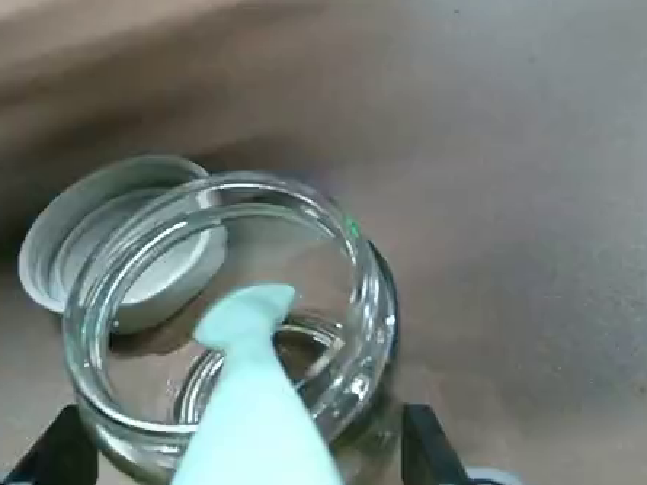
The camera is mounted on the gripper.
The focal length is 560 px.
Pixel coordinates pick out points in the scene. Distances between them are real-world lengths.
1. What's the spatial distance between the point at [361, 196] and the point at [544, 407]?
~10.8 cm
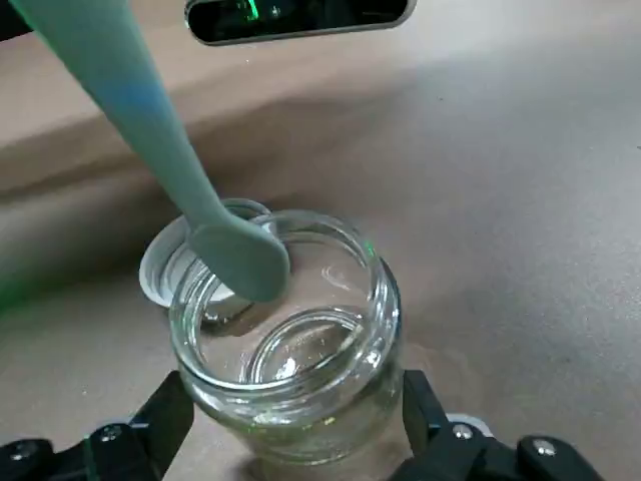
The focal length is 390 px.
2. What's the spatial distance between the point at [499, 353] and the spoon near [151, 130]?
~16.1 cm
